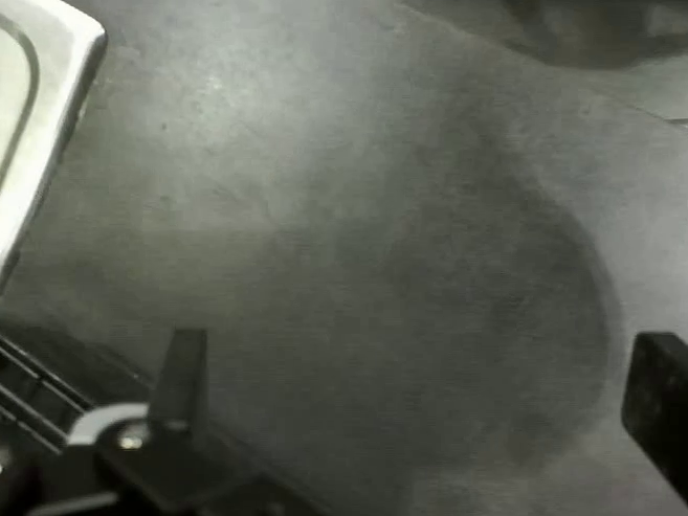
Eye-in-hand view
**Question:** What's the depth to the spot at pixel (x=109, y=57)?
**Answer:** Approx. 0.351 m.

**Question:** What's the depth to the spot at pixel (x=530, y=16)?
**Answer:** Approx. 1.138 m.

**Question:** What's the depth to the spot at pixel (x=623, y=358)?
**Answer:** Approx. 0.304 m.

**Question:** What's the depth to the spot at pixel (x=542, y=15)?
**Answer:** Approx. 1.136 m.

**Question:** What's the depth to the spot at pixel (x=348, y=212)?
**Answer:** Approx. 0.327 m.

